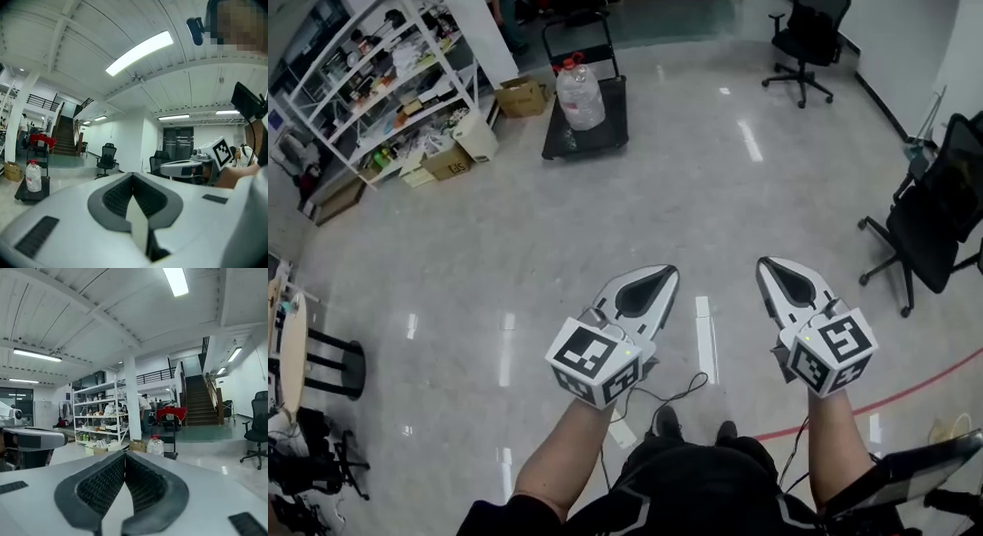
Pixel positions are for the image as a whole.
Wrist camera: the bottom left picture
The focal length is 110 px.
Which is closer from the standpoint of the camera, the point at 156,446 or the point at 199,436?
the point at 156,446

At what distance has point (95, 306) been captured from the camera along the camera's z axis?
1359mm

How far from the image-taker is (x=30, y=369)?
3100 millimetres

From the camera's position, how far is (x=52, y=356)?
2109 mm

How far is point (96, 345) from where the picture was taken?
2.621 m

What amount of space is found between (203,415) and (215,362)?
96.53 inches

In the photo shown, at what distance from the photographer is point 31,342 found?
1.801m

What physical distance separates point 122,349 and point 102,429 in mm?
2347

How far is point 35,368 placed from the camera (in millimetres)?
3111

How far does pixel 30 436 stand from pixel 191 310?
104.65 inches

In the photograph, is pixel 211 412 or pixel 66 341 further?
pixel 211 412

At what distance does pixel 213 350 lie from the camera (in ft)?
9.835

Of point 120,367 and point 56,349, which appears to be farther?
point 120,367

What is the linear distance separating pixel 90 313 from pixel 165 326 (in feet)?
5.315

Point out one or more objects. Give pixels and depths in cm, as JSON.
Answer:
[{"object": "jug", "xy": [155, 445], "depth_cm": 167.3}]

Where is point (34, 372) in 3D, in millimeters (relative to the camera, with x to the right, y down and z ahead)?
(-4039, -1173, 3417)

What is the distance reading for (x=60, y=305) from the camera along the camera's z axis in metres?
1.188

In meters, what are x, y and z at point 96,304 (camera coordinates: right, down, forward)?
(-0.581, -1.589, 1.356)
